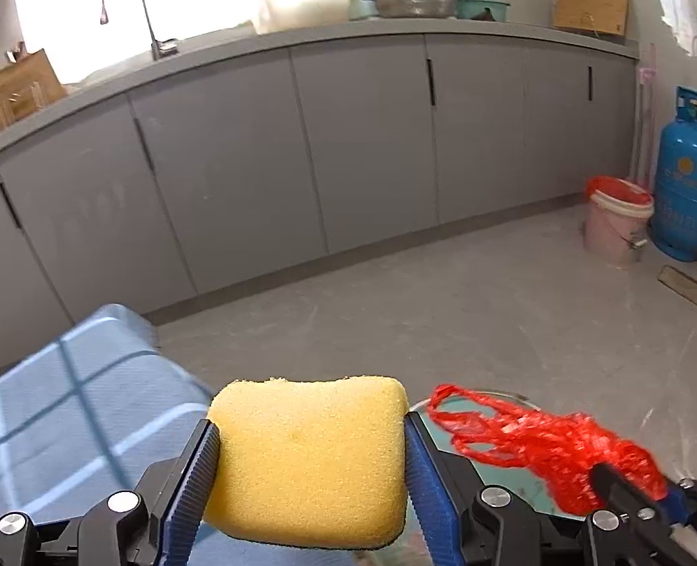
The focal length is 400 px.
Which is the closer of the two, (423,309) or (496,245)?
(423,309)

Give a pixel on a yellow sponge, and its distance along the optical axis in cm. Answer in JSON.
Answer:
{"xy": [306, 458], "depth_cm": 10.3}

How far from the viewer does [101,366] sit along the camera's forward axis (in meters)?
0.333

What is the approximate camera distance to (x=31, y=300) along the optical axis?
3.100ft

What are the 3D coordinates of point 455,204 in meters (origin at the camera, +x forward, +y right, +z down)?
(1.355, 0.380, -0.279)

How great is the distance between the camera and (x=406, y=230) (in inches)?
52.85

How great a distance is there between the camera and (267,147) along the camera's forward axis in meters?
1.032

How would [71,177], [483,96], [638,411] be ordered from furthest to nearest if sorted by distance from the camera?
[483,96] > [71,177] > [638,411]

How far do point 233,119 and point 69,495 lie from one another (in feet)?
3.134

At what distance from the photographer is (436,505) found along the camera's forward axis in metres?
0.075

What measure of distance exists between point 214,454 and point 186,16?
1626 mm

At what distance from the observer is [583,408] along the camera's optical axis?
78.8 cm

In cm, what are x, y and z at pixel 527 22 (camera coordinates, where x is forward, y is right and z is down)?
(162.7, 98.7, -140.6)

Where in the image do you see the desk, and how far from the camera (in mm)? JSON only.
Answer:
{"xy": [20, 417], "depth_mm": 279}

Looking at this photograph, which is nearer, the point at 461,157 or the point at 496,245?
the point at 461,157

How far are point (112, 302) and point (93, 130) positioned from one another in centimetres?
53.4

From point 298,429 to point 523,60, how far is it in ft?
4.855

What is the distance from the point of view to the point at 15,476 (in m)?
0.220

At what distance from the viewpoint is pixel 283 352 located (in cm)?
105.2
